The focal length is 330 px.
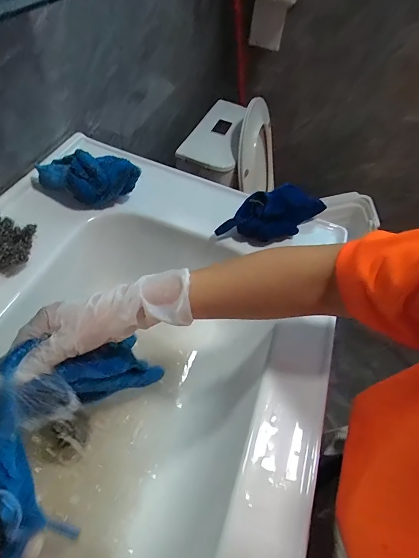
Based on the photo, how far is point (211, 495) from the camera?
0.393 metres

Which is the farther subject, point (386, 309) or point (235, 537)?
point (235, 537)

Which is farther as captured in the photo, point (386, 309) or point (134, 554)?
point (134, 554)

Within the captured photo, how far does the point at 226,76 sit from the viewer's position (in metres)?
1.138

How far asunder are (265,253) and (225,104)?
2.916 feet

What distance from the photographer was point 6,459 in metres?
0.275

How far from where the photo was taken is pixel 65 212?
48.3 cm

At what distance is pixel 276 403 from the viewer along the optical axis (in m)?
0.356

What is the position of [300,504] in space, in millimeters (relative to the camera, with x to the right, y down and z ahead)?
(83, 208, 306)

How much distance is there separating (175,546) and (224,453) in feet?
0.350

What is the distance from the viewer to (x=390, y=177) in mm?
1494

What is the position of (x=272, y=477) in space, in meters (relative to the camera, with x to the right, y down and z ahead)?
(0.062, 0.196, 0.327)

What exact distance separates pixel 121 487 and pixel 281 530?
7.96 inches

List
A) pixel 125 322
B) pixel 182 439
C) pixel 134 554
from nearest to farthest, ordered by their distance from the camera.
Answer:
pixel 125 322 < pixel 134 554 < pixel 182 439

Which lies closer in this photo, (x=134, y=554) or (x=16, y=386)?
(x=16, y=386)

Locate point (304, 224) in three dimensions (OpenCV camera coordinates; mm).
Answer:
(151, -87, 527)

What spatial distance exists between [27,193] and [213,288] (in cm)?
34.3

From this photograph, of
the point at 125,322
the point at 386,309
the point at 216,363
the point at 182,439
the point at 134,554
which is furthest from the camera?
the point at 216,363

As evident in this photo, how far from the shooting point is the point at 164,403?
46.3 centimetres

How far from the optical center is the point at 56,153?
57.7 cm

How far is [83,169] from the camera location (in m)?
0.451

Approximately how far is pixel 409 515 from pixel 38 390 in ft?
0.990

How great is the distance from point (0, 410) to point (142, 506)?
0.215 meters
